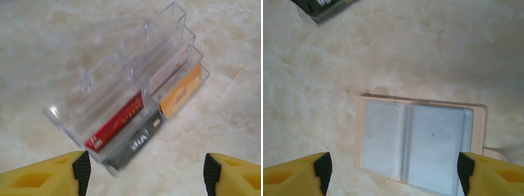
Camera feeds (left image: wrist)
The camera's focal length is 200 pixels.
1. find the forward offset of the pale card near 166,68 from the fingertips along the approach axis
17.1 cm
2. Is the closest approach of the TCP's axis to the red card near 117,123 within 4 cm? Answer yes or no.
No
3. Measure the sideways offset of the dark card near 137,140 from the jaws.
1.2 cm to the left
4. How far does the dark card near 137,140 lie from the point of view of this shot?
24.5 cm
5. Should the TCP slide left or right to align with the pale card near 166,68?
Right
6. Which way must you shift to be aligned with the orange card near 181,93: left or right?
Right
